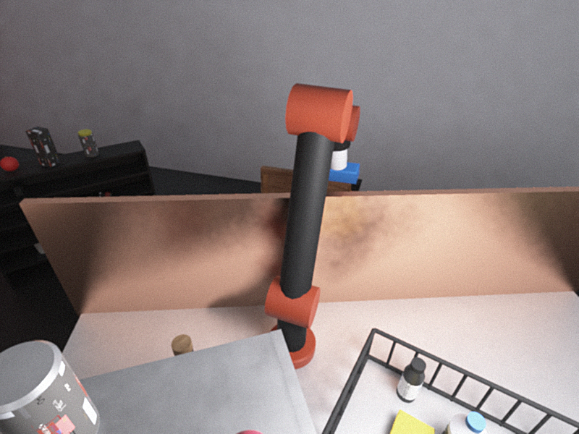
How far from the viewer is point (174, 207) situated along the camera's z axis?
2.496ft

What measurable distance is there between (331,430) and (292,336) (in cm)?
19.6

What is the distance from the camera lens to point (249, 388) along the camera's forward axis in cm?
41.4

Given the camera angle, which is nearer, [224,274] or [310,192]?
[310,192]

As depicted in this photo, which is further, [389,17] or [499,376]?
[389,17]

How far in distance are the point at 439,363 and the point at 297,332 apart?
303 mm

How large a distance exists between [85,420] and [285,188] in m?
1.269

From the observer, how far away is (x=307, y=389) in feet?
2.583

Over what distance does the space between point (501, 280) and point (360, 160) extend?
1.854 m

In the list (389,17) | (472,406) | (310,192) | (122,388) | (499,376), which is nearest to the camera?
(122,388)

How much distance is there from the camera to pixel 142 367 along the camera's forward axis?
43.2cm

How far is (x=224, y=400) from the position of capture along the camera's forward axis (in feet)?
1.318

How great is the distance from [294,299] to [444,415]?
1.344ft

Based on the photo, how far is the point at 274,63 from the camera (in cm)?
246.4

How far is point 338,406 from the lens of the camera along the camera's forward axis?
2.124 feet

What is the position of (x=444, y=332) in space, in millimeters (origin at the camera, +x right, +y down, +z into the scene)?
(404, 302, 918)

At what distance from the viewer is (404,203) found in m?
0.803

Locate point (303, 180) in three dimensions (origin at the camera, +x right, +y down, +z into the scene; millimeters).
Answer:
(26, -66, 638)

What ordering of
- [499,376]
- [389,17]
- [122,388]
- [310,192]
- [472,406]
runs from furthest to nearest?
[389,17], [499,376], [472,406], [310,192], [122,388]

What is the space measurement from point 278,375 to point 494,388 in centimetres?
50.9

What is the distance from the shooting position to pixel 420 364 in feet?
2.340

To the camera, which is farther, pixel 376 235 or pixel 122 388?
pixel 376 235

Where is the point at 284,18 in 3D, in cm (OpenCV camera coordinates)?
(-3.5, -129.5, 228.7)
